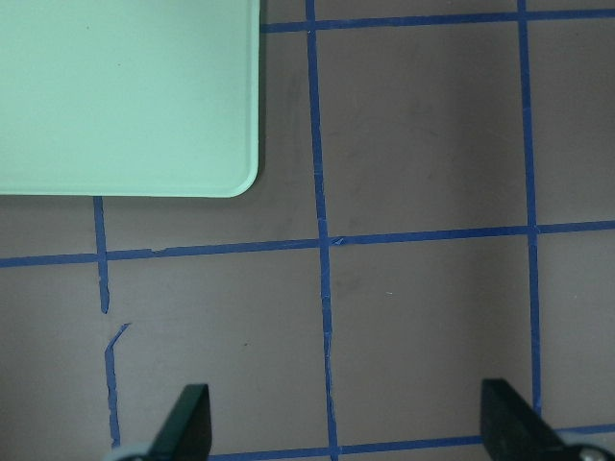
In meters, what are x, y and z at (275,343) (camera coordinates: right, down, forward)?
(-0.038, 0.126, 0.503)

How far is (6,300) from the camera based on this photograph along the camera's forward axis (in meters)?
0.490

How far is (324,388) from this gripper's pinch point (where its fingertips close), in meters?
0.368

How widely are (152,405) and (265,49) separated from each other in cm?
41.6

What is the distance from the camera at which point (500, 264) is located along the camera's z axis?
19.96 inches

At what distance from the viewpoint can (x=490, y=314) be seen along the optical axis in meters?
0.510

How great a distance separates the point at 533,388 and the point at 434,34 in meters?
0.419

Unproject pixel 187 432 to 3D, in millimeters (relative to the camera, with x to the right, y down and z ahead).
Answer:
(-33, 54, 120)

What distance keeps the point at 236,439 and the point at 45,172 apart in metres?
0.363

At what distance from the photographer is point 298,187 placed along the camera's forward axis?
49.4 centimetres

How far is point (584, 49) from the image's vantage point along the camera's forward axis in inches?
19.54

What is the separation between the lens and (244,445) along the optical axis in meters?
0.508

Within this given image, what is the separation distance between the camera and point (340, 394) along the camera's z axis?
1.669 feet

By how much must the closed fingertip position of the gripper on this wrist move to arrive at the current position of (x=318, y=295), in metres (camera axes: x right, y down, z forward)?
(-0.001, 0.014, 0.341)

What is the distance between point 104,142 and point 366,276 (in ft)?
1.056

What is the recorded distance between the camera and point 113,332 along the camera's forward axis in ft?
1.627

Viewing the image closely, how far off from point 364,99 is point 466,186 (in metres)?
0.150

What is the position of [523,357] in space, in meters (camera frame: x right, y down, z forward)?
(0.248, 0.145, 0.514)

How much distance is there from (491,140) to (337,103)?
177 mm

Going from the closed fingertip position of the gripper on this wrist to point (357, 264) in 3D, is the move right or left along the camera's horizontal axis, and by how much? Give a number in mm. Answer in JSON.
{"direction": "right", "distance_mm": 43}

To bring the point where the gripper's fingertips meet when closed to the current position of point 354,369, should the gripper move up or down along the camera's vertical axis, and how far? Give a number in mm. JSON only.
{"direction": "down", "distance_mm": 99}

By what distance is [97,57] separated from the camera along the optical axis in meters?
0.476
